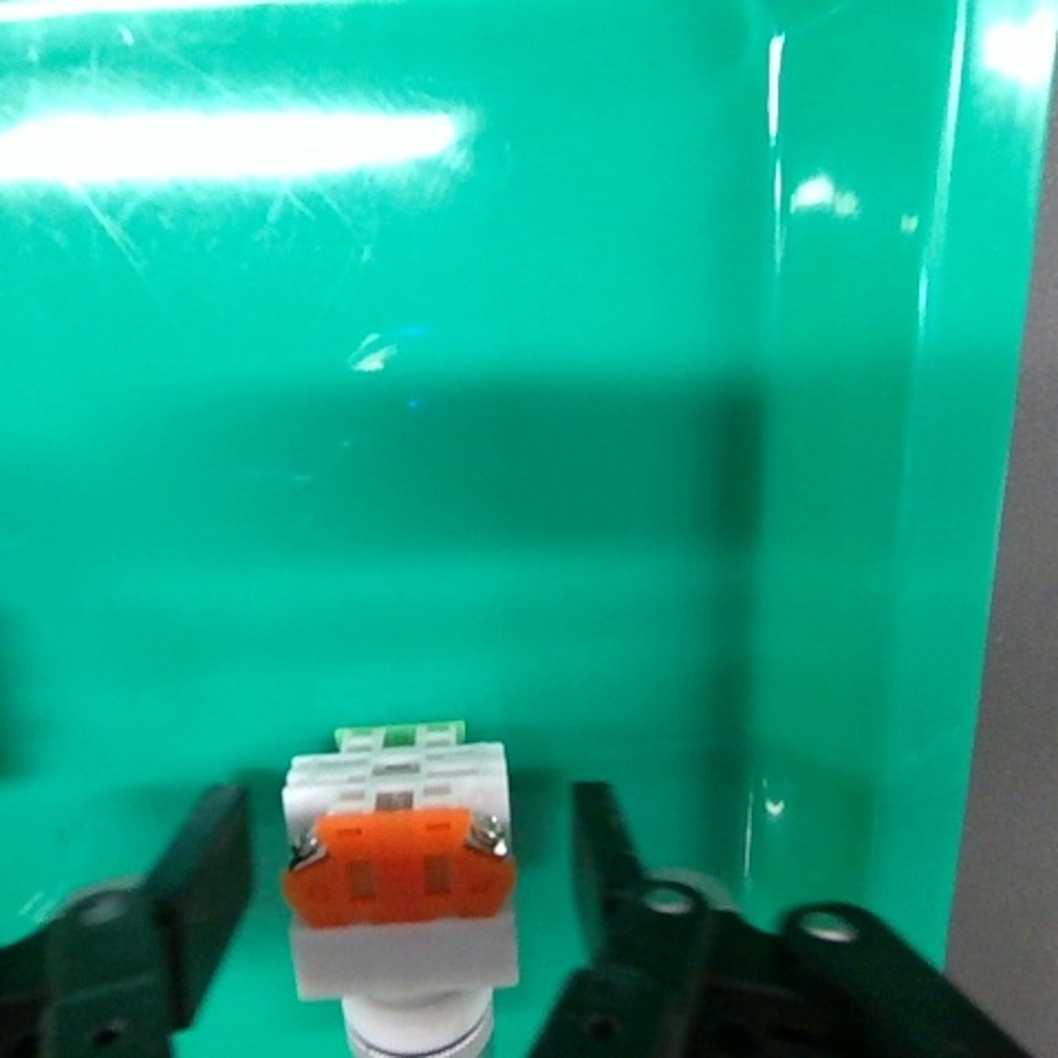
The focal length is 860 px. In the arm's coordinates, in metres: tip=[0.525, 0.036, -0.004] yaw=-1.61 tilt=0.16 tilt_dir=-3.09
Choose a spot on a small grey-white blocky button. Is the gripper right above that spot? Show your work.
Small grey-white blocky button: pixel (397, 884)
Going straight down, the gripper lands at: (411, 861)
Offset right in the picture: about -0.001 m
Offset up in the picture: about 0.014 m (measured parallel to the ground, though from here the point appears below the landing spot)
Picture right, in the arm's axes = (cos(yaw), sin(yaw)) = (cos(-1.61), sin(-1.61)) = (-0.039, -0.999)
Picture up, in the arm's axes = (-sin(yaw), cos(yaw)) = (0.999, -0.039)
Move = offset right * picture right + offset up * picture up = -0.001 * (-0.039, -0.999) + 0.014 * (0.999, -0.039) = (0.014, 0.000) m
Target = tip + move = (0.525, 0.036) + (0.014, 0.000) = (0.539, 0.036) m
Distance to move = sqrt(0.014^2 + 0.000^2) = 0.014 m
Lined up (within 0.02 m)? 0.014 < 0.02, so yes
